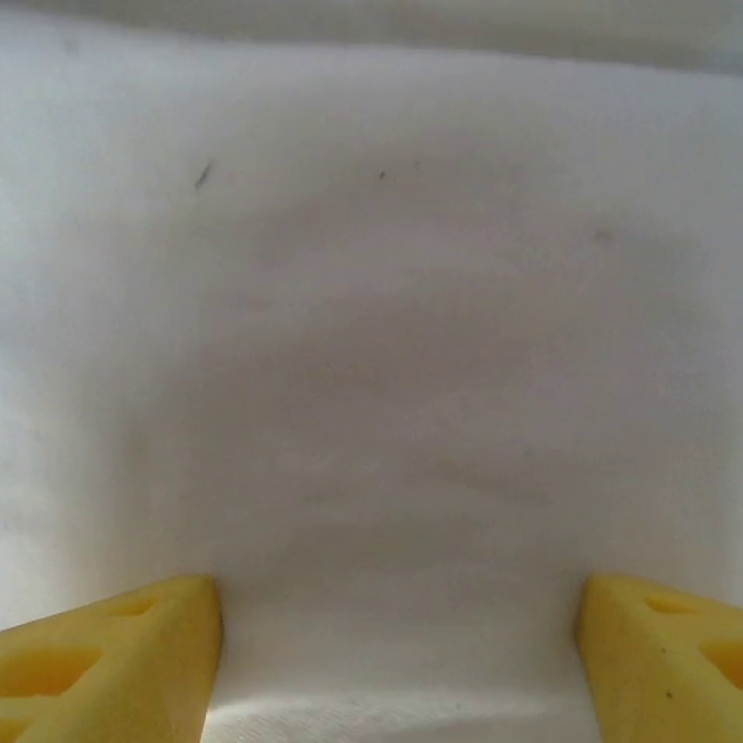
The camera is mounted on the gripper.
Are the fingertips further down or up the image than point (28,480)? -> down
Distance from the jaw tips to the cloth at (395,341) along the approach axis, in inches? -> 0.6 in
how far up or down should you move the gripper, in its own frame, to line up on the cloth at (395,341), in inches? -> 1.5 in up
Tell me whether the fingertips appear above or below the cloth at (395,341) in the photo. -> below
